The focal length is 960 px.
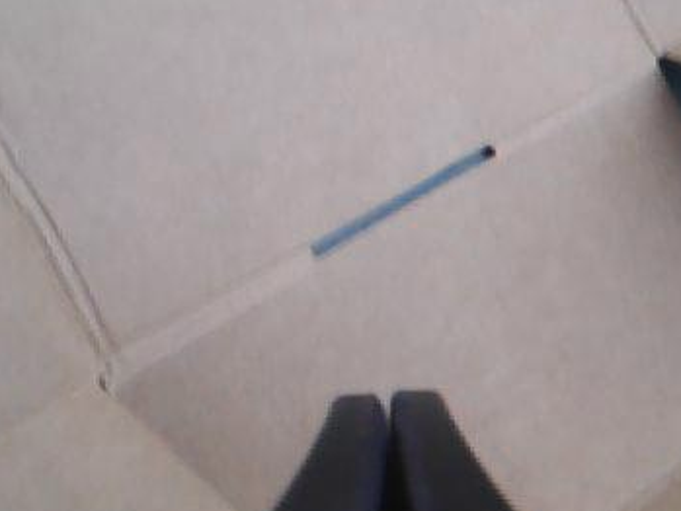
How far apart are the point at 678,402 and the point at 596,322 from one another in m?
0.034

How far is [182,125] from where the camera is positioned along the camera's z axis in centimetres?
25.2

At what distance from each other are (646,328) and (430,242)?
7.0 cm

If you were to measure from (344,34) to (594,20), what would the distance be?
78mm

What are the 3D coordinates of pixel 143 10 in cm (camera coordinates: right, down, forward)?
(-5.1, -6.4, 25.2)

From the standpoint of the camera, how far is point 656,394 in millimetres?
278

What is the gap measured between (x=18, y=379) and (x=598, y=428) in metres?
0.155

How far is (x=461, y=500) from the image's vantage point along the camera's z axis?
90 millimetres

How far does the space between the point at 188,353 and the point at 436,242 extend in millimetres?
73

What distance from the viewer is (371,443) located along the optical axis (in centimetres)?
10.2

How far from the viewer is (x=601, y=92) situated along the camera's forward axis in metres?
0.282

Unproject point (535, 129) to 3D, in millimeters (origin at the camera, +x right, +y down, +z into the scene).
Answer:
(56, -36, 275)

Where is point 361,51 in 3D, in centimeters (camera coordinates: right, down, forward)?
(0.6, -5.7, 26.5)

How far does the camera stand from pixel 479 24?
274 mm

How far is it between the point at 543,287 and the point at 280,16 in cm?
10.5

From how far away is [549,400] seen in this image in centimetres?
26.9

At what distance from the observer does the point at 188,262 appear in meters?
0.249

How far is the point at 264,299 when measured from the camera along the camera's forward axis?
253 mm
